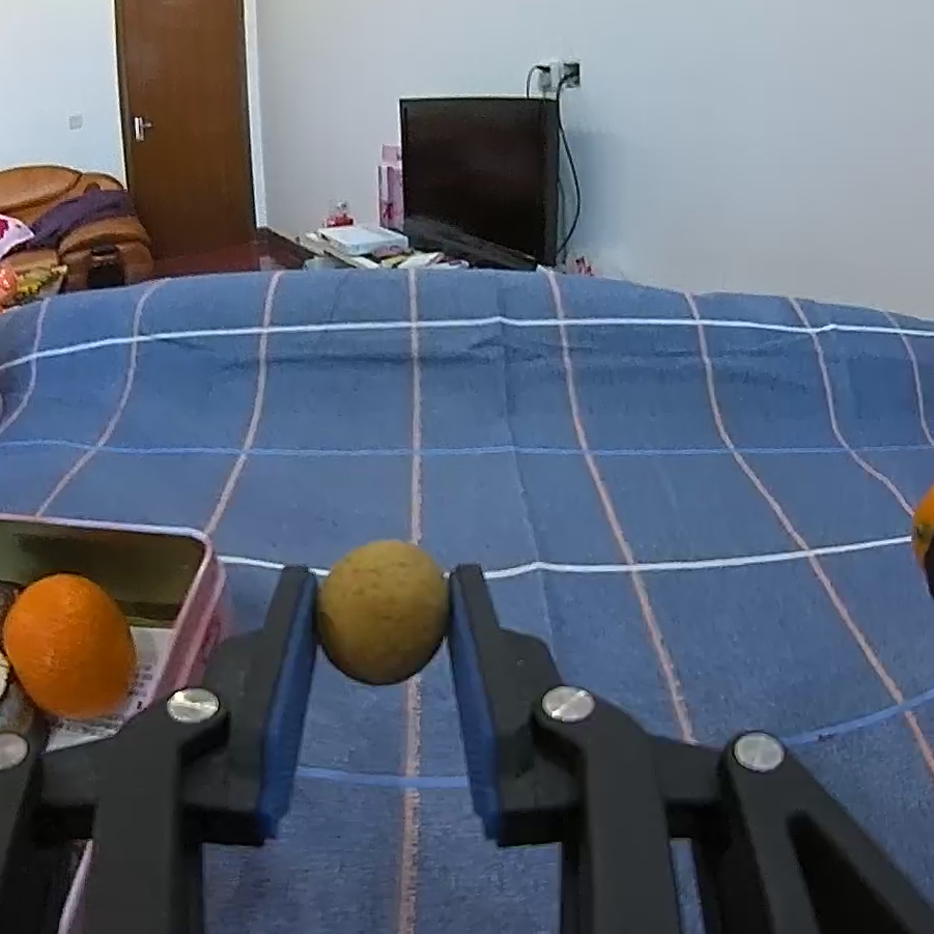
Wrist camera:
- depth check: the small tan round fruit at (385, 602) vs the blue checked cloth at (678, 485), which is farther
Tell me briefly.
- The blue checked cloth is farther.
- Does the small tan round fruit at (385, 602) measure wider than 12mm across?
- Yes
